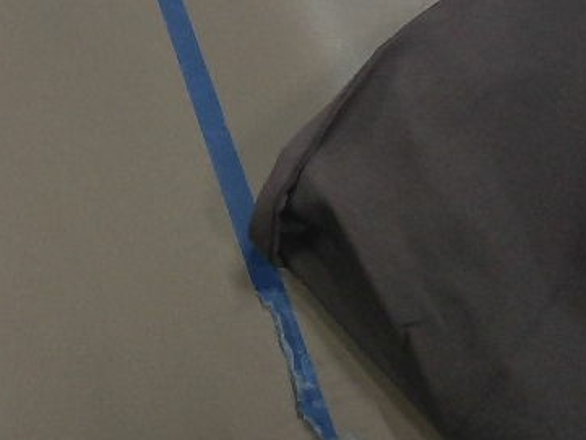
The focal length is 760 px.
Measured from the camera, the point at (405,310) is 24.4 centimeters away.
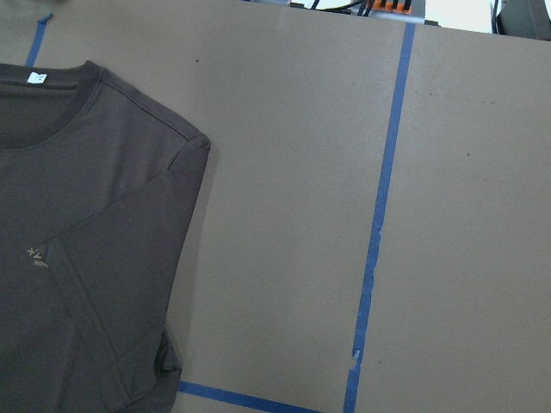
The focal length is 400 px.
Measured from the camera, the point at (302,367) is 36.1 centimeters away.
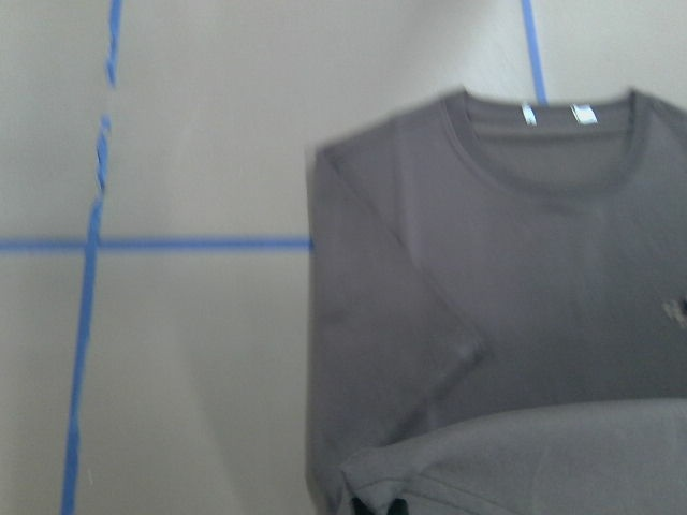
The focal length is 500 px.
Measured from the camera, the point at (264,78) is 45.0 centimeters away.
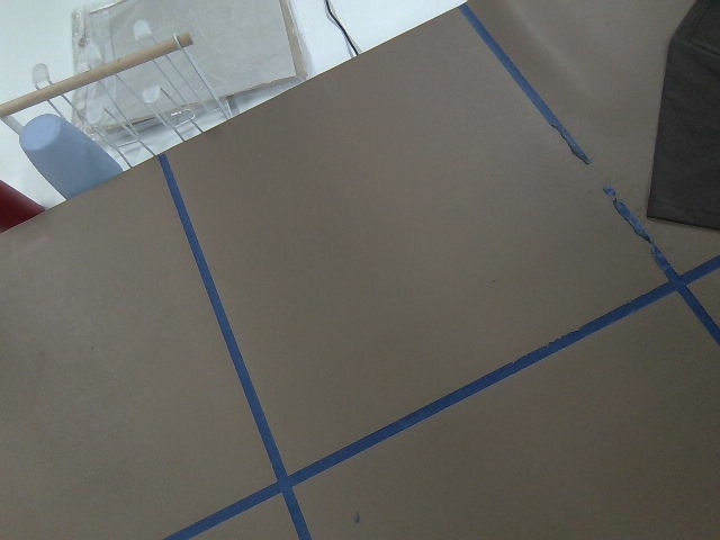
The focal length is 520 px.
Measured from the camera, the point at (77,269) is 58.6 centimeters away.
